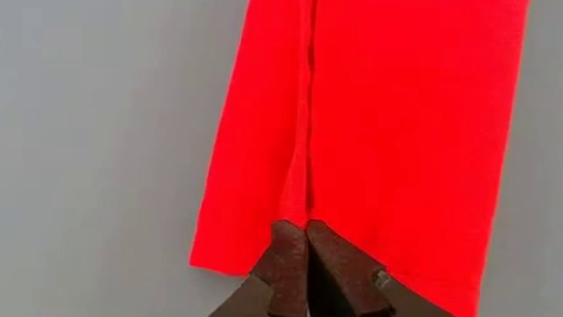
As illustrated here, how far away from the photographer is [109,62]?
176 millimetres

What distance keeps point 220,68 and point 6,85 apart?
9.2 centimetres

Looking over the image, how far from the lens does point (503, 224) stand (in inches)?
7.04

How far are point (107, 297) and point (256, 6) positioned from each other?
140 millimetres

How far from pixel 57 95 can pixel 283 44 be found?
0.101 metres

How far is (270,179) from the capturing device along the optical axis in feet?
0.551

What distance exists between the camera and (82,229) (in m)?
0.158

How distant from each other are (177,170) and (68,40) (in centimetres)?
7.7

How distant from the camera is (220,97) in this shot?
0.582 feet

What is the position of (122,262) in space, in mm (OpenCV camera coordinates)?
(-64, 42, 157)

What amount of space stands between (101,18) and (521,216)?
8.17 inches

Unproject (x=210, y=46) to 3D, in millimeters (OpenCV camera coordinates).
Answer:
(-32, -50, 182)

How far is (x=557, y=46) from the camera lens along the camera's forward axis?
20.3cm

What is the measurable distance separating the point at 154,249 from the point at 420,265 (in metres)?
0.109

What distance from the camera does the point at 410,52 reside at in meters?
0.182

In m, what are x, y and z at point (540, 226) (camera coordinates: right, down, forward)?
(0.114, 0.030, 0.180)

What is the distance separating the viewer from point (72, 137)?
0.167 meters

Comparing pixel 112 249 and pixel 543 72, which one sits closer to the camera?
pixel 112 249

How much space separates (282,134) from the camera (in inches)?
6.79
